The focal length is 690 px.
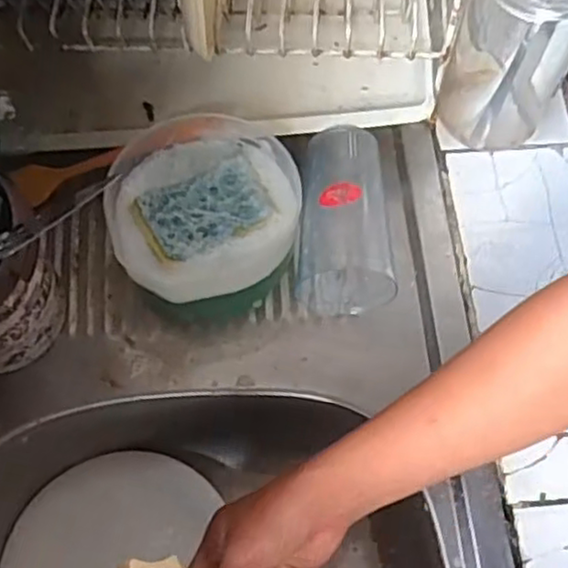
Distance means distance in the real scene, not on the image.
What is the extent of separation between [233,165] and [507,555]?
1.164 ft

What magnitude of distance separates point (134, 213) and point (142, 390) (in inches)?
5.34

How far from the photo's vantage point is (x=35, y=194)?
58.7 centimetres

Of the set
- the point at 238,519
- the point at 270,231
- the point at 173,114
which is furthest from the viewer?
the point at 173,114

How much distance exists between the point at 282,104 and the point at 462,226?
18.7 centimetres

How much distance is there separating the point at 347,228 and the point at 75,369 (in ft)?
0.776

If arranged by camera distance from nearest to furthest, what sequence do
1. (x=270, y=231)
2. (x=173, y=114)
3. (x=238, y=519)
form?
(x=238, y=519) → (x=270, y=231) → (x=173, y=114)

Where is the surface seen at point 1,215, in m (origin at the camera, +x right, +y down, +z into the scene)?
(-0.174, -0.040, 0.431)

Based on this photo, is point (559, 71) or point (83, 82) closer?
point (559, 71)

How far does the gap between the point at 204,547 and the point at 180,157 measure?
0.302 metres

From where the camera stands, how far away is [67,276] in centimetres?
56.3

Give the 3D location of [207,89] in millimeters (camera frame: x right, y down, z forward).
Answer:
(-64, -162, 595)

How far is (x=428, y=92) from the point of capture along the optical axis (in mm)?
571

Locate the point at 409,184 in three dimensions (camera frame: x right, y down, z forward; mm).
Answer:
(111, -86, 612)

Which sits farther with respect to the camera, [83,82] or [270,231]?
[83,82]

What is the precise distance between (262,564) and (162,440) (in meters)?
0.187

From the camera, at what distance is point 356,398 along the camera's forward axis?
0.519 metres

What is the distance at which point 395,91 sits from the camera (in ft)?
1.917

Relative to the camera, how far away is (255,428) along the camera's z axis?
559 millimetres

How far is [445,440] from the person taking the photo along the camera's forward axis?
38.4 centimetres

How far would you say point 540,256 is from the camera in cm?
55.9

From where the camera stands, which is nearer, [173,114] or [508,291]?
[508,291]

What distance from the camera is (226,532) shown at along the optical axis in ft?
1.427
